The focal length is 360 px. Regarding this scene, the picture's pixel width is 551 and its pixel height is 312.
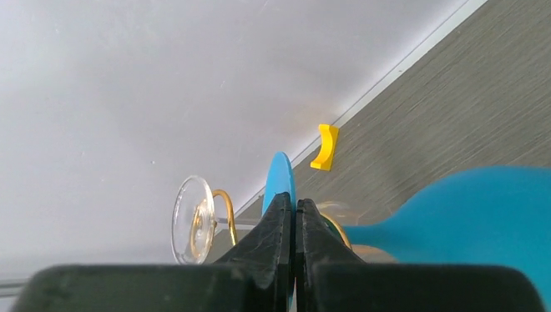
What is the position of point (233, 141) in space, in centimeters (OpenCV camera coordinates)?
(-7.0, -2.4, 61.8)

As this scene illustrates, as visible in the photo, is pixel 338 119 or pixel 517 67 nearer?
pixel 517 67

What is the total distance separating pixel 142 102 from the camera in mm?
499

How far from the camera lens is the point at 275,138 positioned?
2.108 ft

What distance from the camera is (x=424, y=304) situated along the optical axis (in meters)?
0.031

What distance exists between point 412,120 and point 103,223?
59.7cm

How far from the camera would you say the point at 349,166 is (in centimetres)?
58.4

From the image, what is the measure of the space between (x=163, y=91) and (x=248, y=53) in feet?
0.408

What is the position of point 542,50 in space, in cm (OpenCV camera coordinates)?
(30.7, -12.2, 39.4)

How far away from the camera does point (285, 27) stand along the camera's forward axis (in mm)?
460

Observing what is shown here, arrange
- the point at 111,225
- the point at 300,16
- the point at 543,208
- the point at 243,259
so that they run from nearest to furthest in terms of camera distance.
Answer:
the point at 243,259
the point at 543,208
the point at 300,16
the point at 111,225

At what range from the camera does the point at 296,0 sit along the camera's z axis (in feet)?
1.418

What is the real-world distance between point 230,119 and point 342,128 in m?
0.188

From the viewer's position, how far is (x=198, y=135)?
583mm

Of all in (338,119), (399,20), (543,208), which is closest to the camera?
(543,208)

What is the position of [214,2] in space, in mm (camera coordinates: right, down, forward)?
(-66, -170, 410)

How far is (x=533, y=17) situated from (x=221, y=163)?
507mm

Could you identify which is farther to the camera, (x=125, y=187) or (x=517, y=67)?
(x=125, y=187)

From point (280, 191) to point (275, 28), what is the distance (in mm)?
347

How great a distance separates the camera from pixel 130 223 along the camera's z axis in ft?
2.454

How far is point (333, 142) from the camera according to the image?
1.996ft

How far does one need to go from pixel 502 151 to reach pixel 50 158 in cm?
60.7

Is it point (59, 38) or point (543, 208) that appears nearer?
point (543, 208)
